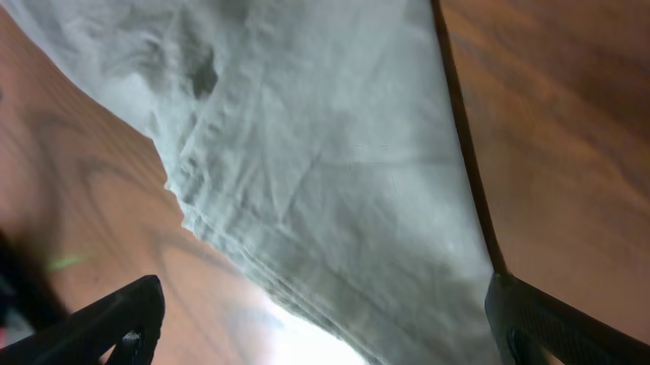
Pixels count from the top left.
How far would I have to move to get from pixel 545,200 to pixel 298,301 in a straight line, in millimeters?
It comes to 140 millimeters.
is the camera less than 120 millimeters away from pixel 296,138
No.
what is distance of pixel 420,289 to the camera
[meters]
Close to 0.173 meters.
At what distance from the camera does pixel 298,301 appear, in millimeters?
That's 179 millimeters.
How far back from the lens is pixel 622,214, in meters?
Roughly 0.156 meters.
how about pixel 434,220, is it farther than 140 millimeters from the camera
Yes.
